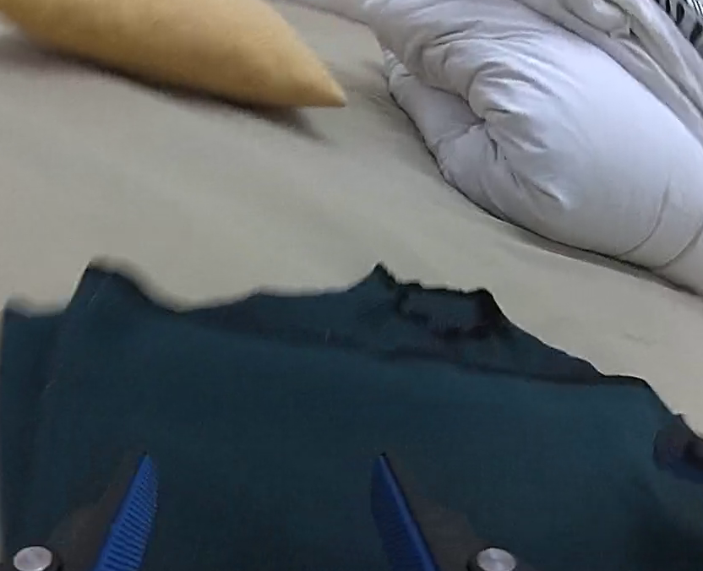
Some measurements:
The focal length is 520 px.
Operator: Looking at this photo, is the dark teal garment seen at (x=346, y=400) or pixel (x=328, y=500) farther from where the picture was taken? (Use "N/A" if it's out of view.)
Robot: The dark teal garment seen at (x=346, y=400) lies farther out.
Operator: Point to the yellow cushion. (Use "N/A" if it's out of view.)
Robot: (x=158, y=29)
Operator: Where in the image can you see the bunched white duvet? (Use "N/A" if it's out of view.)
Robot: (x=557, y=122)
